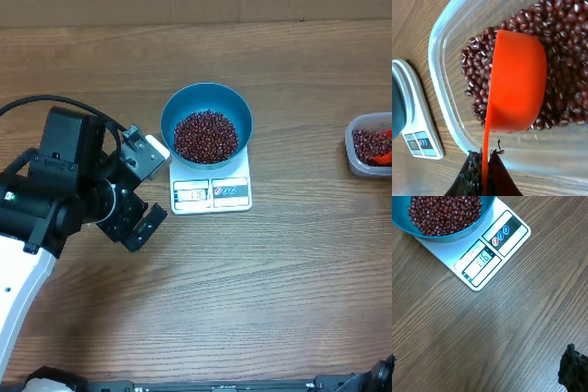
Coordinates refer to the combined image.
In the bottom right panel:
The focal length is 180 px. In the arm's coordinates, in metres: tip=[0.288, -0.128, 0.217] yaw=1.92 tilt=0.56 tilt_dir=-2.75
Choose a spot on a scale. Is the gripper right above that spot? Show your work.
Scale: at (490, 256)
Going straight down, the gripper lands at: (482, 326)
Error right in the image ≈ 0.013 m
Error up in the image ≈ 0.123 m
Image right, in the arm's axes = (cos(yaw), sin(yaw)) = (cos(1.92), sin(1.92)) = (-0.342, 0.940)
Image up, in the arm's axes = (-sin(yaw), cos(yaw)) = (-0.940, -0.342)
Move = error right * image right + error up * image up = 0.013 * (-0.342, 0.940) + 0.123 * (-0.940, -0.342) = (-0.120, -0.030) m
Goal = tip + move = (0.288, -0.128) + (-0.120, -0.030) = (0.168, -0.158) m
Length of the move = sqrt((-0.120)^2 + (-0.030)^2) = 0.124 m
Lined up (within 0.02 m)? 0.124 >= 0.02, so no
